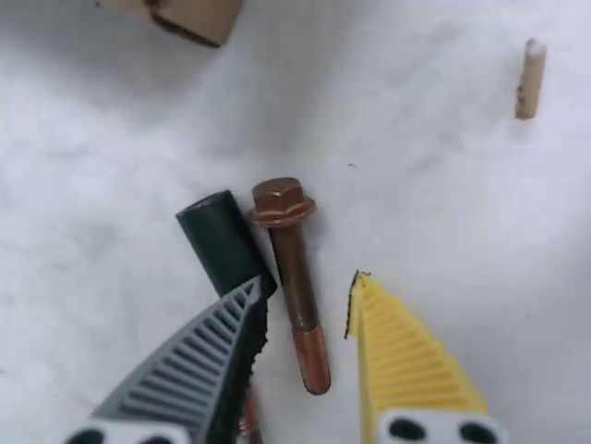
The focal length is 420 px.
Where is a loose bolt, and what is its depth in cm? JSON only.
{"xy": [294, 278], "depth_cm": 13.3}
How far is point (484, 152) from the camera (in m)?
0.12
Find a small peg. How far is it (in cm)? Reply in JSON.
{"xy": [528, 78], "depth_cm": 11.6}
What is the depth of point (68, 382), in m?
0.16
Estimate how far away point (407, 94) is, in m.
0.12
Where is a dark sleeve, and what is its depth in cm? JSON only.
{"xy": [223, 242], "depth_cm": 12.6}
